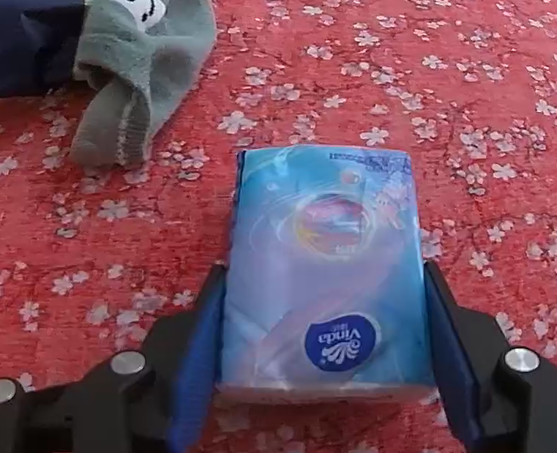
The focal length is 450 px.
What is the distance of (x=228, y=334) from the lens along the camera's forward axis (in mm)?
107

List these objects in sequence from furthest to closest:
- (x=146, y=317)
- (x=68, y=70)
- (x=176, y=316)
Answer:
1. (x=68, y=70)
2. (x=146, y=317)
3. (x=176, y=316)

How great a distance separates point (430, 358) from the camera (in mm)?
101

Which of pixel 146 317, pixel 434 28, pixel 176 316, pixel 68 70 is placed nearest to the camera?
pixel 176 316

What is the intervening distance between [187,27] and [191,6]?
16mm

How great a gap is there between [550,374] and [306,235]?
0.225 ft

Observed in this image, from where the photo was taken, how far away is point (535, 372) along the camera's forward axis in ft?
0.236

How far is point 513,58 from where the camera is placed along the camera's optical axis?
0.679ft

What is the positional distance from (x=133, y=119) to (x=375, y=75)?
0.360ft

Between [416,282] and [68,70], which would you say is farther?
[68,70]

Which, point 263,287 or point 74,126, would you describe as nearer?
point 263,287

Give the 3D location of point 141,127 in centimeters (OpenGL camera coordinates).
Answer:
(-4.6, 3.2, -14.3)

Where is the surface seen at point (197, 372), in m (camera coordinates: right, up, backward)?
(-0.017, -0.031, -0.091)

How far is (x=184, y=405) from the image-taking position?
0.262 ft

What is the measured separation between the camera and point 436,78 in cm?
19.2

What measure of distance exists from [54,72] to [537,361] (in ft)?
0.621

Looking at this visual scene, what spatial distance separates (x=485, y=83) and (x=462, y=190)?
7.3 cm

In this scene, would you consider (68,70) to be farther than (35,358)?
Yes

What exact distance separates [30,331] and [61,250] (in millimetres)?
29

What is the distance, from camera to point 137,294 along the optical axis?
0.433 feet

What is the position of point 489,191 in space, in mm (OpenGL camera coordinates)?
(80, 12, -158)

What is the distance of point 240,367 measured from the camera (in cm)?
10.3

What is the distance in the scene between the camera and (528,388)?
0.226ft
